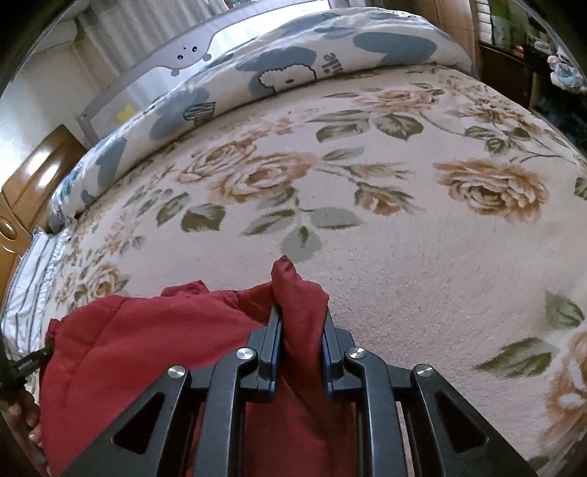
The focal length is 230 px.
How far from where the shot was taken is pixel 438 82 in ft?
1.165

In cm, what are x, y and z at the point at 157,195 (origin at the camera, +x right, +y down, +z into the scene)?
(-29.7, -11.8, 39.9)

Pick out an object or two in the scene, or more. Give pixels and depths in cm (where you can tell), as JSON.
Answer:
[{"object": "floral bedspread", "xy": [422, 239], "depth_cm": 18.4}, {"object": "red garment", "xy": [147, 341]}]

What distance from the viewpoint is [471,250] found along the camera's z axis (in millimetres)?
160

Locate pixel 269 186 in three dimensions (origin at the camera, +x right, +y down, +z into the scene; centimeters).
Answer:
(-3.8, -8.6, 28.9)

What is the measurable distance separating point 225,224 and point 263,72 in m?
0.505

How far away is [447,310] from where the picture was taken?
0.468ft

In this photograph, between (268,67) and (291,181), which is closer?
(291,181)

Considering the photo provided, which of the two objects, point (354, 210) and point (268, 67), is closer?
point (354, 210)

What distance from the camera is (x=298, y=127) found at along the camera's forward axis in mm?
362

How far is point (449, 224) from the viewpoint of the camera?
0.183 metres

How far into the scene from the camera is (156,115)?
1.701 feet

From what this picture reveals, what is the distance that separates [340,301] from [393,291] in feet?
0.146

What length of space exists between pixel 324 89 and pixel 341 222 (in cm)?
44.7

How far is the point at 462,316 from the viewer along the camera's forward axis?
0.135 m

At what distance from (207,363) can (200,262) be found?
0.146 metres

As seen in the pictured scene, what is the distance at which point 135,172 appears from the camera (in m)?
0.585

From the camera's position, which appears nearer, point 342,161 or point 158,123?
point 342,161
